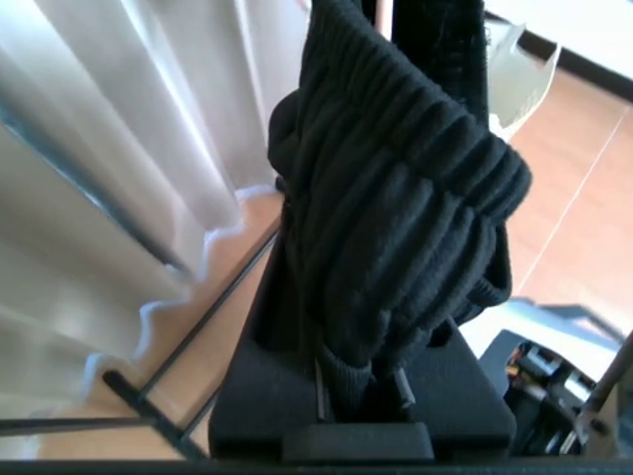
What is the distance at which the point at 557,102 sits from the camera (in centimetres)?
149.5

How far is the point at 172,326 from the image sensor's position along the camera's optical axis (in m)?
1.267

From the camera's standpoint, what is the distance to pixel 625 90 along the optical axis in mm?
1458

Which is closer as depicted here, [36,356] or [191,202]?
[36,356]

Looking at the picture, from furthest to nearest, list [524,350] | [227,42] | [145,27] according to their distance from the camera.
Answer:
[524,350]
[227,42]
[145,27]

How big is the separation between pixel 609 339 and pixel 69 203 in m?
1.152

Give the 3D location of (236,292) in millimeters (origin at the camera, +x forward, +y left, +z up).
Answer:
(1291, 240, -165)

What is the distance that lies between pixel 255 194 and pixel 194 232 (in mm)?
268

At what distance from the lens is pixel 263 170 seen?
129.1cm

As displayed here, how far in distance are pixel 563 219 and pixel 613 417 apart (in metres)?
1.130

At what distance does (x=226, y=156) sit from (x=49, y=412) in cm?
82.0

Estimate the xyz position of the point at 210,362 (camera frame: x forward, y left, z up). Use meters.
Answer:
(1.216, 0.302, -0.355)

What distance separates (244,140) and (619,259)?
44.57 inches

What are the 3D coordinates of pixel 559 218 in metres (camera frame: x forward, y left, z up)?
(1.330, -0.741, 0.059)

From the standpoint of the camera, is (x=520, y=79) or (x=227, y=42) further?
(x=520, y=79)

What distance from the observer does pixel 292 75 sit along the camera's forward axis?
44.51 inches

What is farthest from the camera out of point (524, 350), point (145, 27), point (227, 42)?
point (524, 350)

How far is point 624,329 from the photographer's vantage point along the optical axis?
47.27 inches

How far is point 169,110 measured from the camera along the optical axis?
0.804 m

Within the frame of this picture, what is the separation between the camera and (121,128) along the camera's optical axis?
0.797m

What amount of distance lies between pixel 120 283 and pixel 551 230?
1.234 m

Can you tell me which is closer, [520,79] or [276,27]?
[276,27]

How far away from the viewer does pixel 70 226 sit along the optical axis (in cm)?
78.6
